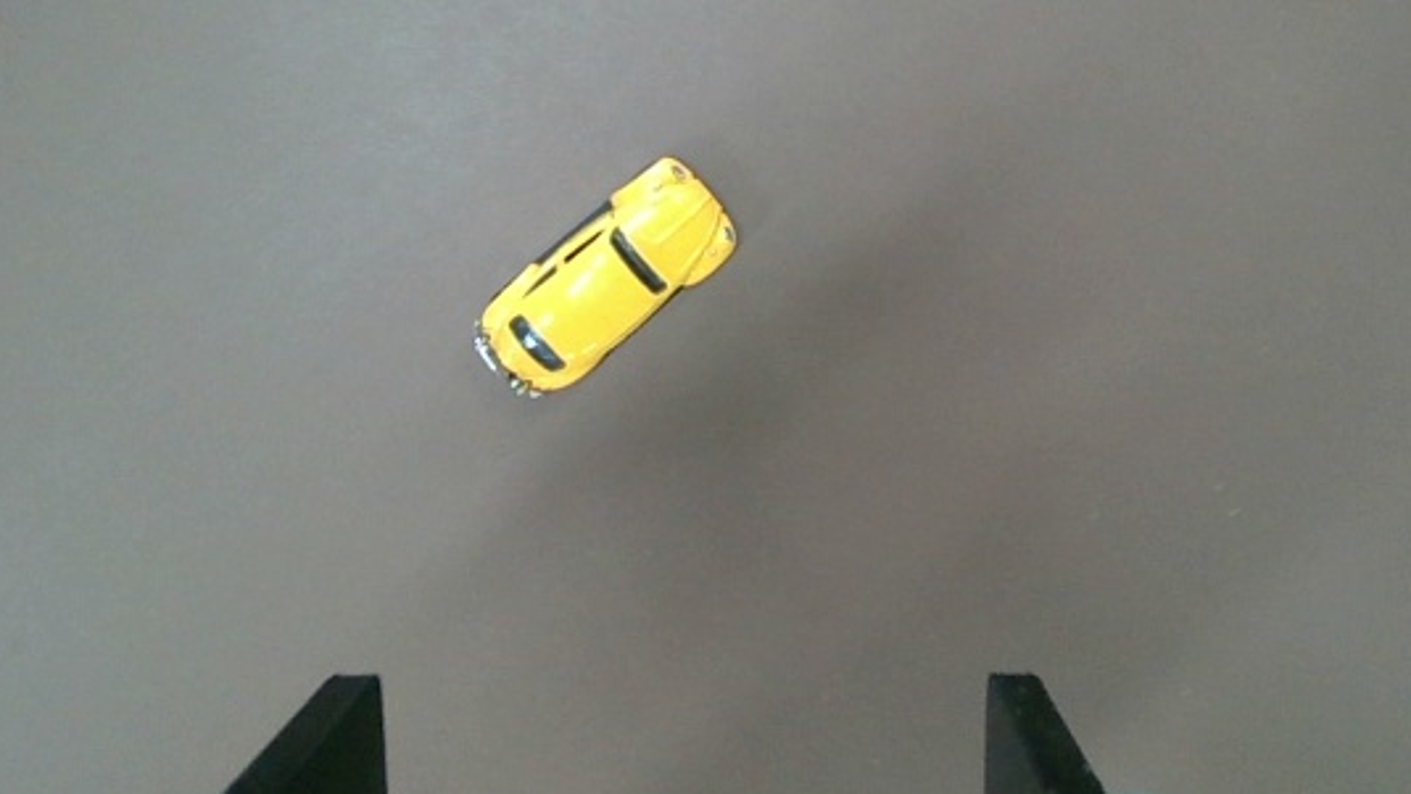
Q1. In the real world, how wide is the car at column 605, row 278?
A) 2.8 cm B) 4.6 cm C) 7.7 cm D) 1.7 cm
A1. B) 4.6 cm

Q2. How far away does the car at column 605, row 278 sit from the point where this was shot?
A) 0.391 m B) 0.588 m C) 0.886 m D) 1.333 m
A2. A) 0.391 m

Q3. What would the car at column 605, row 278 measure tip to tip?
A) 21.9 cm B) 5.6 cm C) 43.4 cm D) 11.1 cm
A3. D) 11.1 cm

